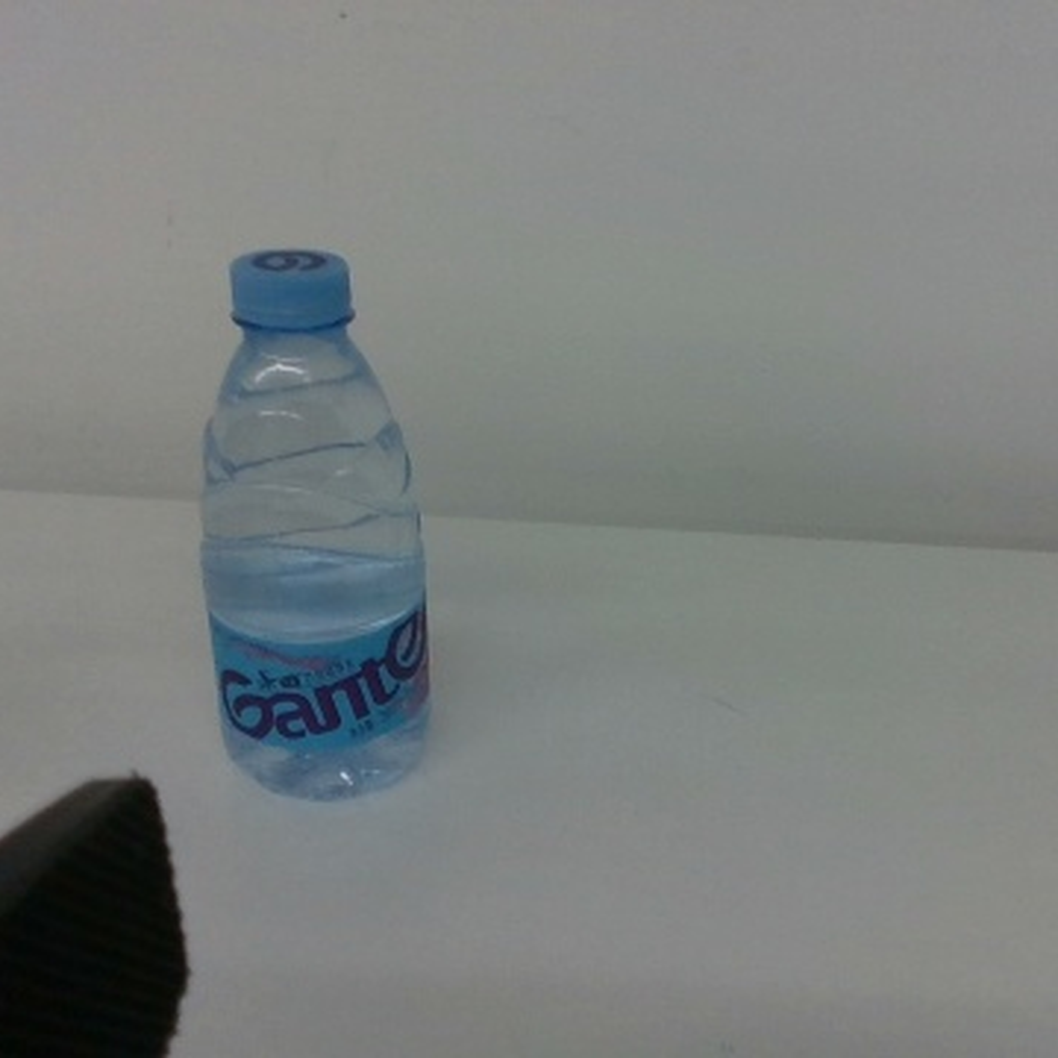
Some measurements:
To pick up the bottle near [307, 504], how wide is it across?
about 64 mm

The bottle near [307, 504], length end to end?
about 171 mm

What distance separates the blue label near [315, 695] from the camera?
about 407 mm

